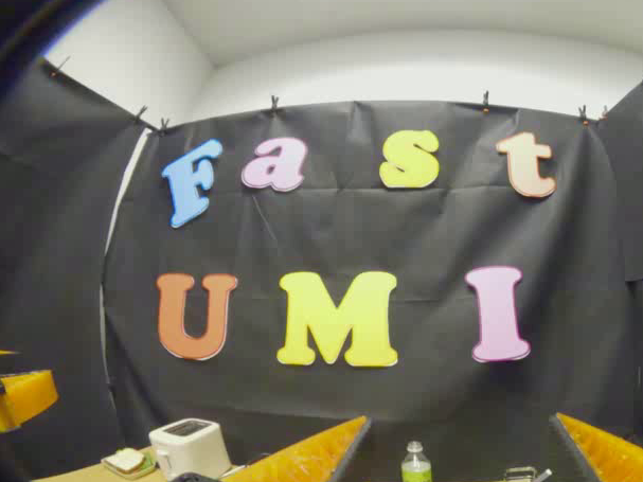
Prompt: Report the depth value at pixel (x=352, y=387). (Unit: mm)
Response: approximately 898 millimetres

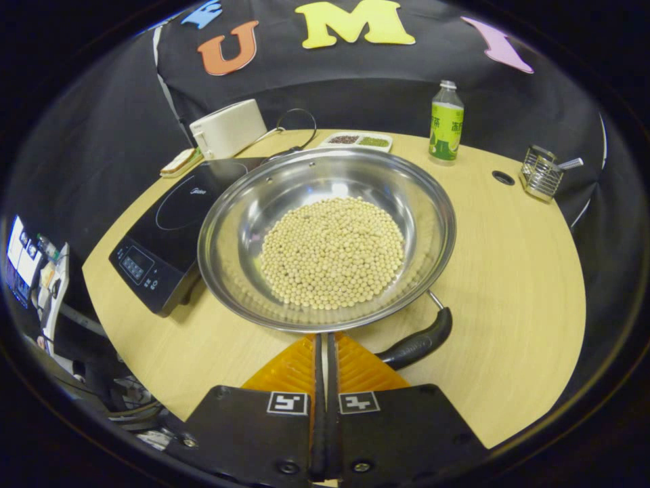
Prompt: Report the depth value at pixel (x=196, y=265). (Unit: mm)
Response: approximately 241 millimetres

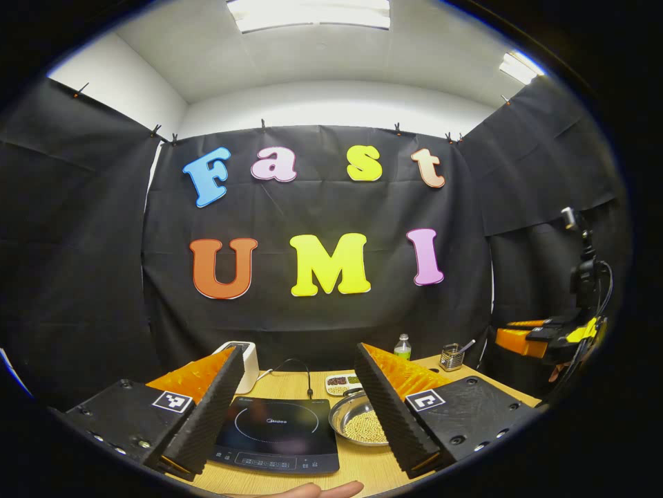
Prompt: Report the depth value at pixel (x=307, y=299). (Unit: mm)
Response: approximately 921 millimetres

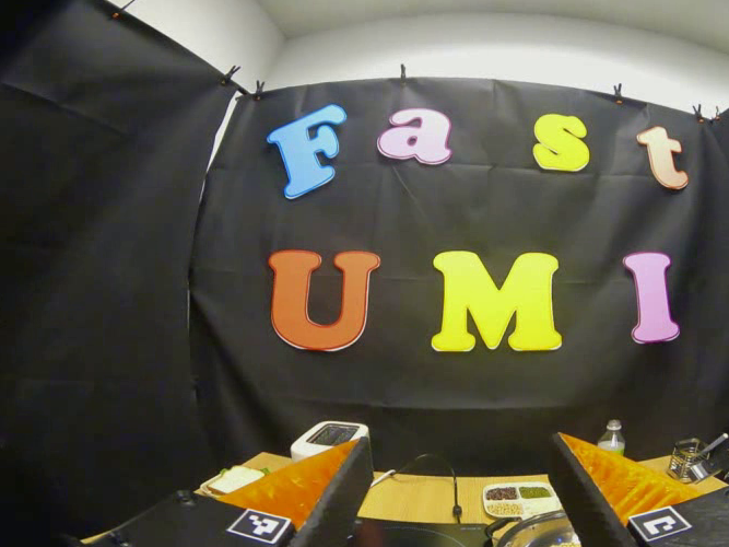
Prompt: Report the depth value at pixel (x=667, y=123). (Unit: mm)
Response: approximately 780 millimetres

